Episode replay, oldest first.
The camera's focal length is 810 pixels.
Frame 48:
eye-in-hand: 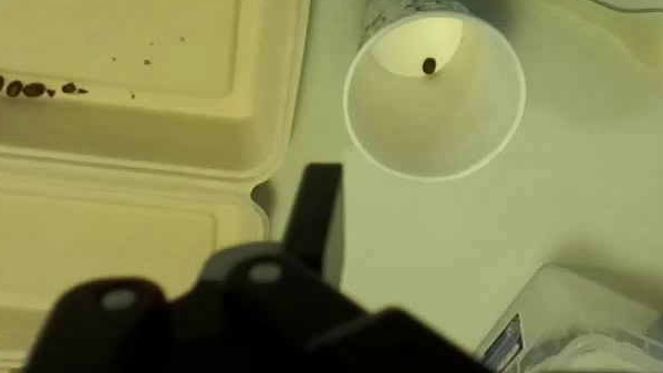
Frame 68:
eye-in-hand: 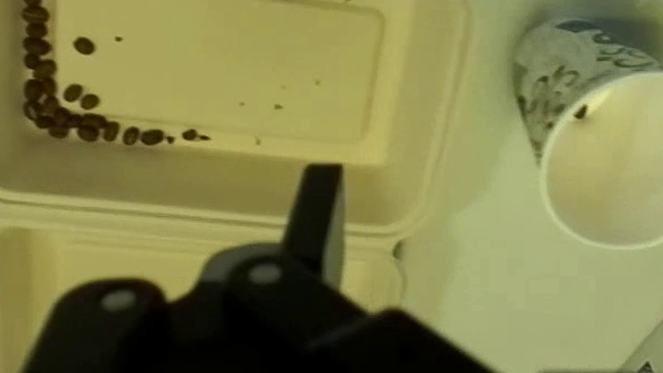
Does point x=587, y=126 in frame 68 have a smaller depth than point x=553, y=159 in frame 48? Yes.
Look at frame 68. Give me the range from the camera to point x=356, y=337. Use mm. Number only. 95
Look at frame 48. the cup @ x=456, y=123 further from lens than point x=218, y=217 No.
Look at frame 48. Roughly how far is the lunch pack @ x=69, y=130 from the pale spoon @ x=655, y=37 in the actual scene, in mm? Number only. 356
